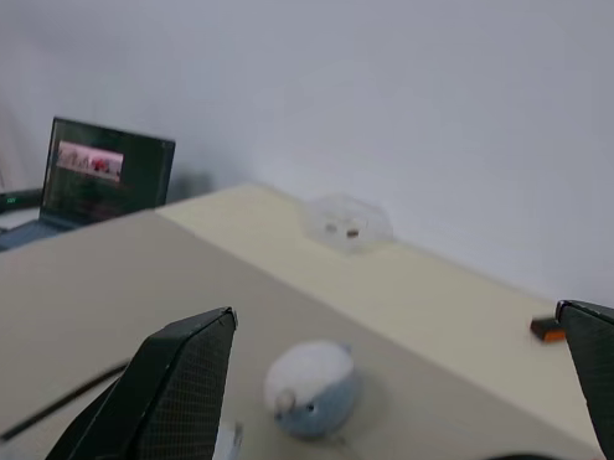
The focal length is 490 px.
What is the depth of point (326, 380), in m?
0.375
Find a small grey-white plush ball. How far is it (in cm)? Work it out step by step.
Position in the image: (311, 389)
Opposite edges: (294, 346), (330, 434)
Span in the image = √((330 - 294)² + (434 - 346)²) = 95 px
Real span ≈ 7.6 cm
Depth = focal length × real span / span in the image = 490 × 7.6 / 95 = 39.2 cm
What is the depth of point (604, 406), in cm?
8.8
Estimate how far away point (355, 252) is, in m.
0.710
